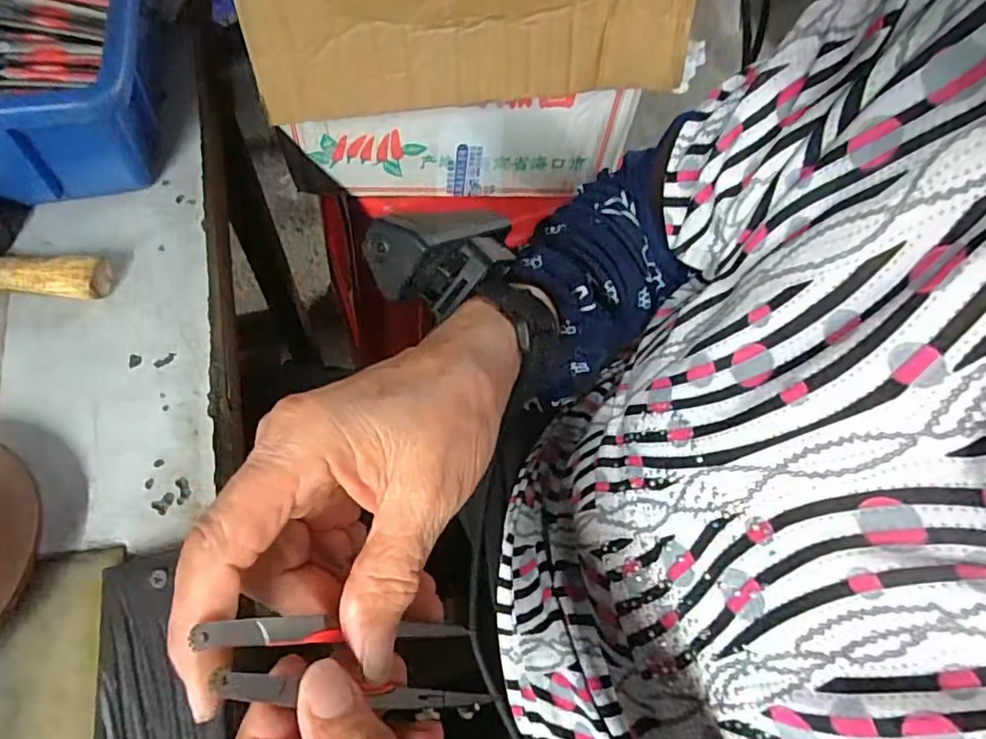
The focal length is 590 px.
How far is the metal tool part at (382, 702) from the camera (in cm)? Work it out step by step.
Endpoints: (221, 678), (488, 704)
Real span ~ 8.0 cm
Span in pixels = sqrt((488 - 221)**2 + (704 - 678)**2) = 268 px
Distance from the camera = focal length * real span / span in pixels = 590 * 8.0 / 268 = 17.6 cm
